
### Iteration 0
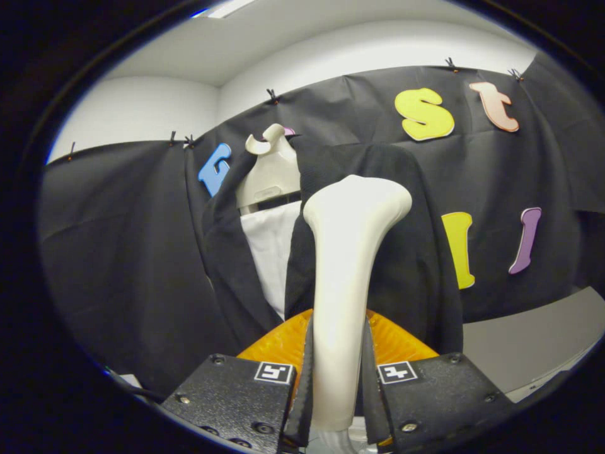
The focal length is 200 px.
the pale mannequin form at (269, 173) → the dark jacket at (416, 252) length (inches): 9
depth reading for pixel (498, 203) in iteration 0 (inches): 16

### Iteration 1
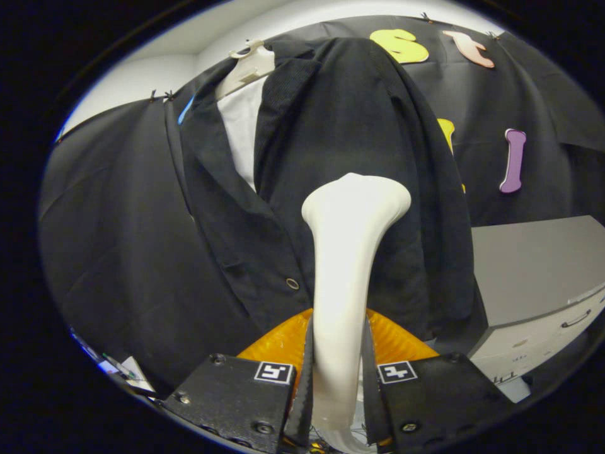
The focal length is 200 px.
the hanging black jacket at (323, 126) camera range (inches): 8
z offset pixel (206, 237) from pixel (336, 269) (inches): 9

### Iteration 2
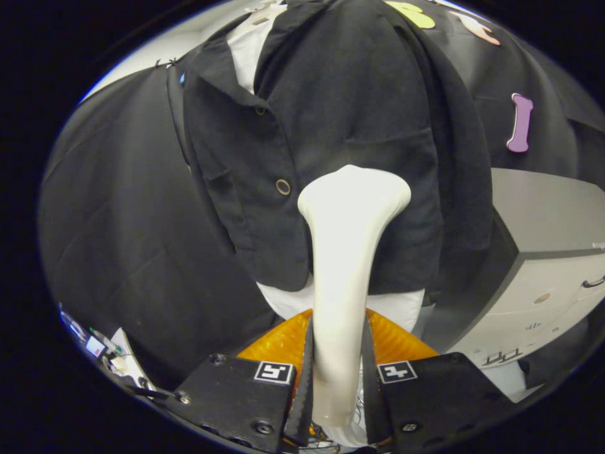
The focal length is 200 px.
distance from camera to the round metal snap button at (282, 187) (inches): 10
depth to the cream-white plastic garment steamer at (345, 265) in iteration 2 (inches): 5

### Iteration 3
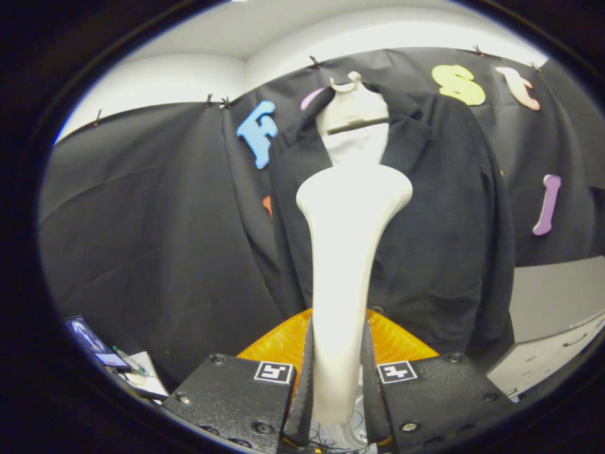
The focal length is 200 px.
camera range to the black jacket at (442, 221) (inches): 9

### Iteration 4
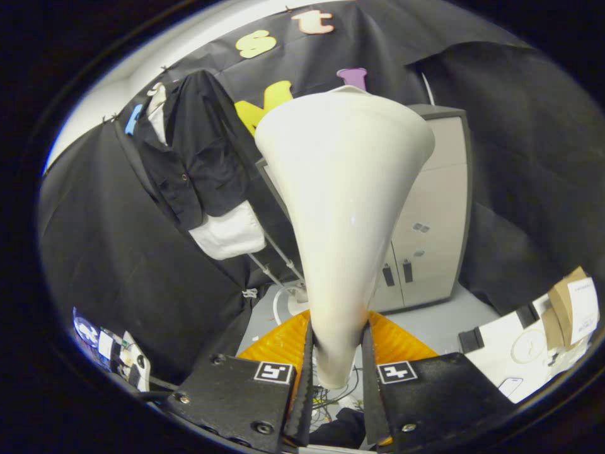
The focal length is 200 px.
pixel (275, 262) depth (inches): 61

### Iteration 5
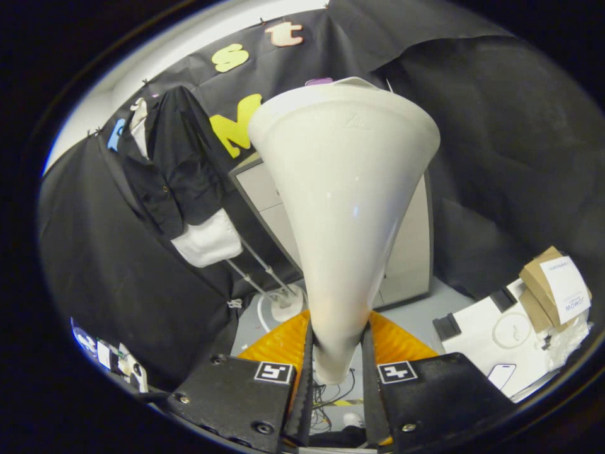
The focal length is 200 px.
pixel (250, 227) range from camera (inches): 45
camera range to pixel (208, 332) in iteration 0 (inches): 32
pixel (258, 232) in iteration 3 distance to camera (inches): 37
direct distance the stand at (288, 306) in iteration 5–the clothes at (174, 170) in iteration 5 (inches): 47
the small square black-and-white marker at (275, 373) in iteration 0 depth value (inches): 2
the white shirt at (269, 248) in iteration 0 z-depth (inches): 11
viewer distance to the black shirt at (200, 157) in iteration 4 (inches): 21
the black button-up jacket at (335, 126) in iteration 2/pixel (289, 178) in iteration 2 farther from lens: pixel (289, 178) in iteration 2
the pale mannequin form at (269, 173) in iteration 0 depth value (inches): 11
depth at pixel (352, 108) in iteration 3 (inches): 11
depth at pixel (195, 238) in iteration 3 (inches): 32
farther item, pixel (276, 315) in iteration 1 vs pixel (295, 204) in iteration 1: pixel (276, 315) in iteration 1
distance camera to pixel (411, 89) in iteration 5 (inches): 21
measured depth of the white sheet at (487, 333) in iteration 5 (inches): 10
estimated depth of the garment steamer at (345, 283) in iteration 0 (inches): 4
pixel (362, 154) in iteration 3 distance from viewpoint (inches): 11
